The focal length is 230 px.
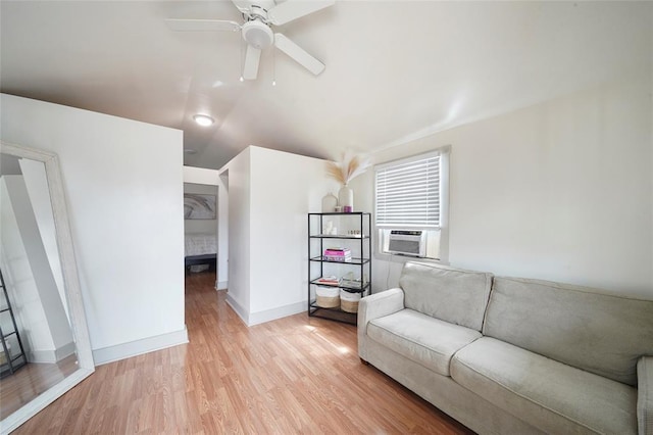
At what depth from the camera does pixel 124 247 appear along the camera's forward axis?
216cm

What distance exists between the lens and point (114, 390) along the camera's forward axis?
5.67ft

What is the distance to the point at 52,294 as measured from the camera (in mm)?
1824

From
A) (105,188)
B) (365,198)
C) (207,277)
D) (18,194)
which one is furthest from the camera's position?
(207,277)

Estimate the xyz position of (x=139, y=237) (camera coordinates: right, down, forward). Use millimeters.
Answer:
(-1830, 194, 2223)

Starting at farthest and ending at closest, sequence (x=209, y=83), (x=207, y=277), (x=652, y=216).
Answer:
(x=207, y=277)
(x=209, y=83)
(x=652, y=216)

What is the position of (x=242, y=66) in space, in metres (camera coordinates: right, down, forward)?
(-0.75, -1.35, 2.04)

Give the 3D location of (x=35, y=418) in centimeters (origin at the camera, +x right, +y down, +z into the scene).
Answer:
(-189, 130, 148)

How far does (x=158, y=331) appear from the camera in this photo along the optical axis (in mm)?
2301

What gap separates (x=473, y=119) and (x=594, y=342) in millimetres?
1878

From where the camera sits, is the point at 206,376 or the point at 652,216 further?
the point at 206,376

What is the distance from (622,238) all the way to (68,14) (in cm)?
406

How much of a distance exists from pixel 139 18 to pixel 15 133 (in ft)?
4.39

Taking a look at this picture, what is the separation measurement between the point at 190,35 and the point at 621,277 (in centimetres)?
367

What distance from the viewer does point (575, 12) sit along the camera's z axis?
1.35 metres

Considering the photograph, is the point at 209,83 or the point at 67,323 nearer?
the point at 67,323

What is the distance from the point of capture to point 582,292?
145 centimetres

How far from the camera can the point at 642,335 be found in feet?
4.01

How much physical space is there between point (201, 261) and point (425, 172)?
16.5ft

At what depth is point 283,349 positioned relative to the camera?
2273 mm

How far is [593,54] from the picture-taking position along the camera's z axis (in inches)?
58.3

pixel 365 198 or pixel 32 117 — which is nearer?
pixel 32 117

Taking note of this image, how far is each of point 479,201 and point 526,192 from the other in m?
0.35
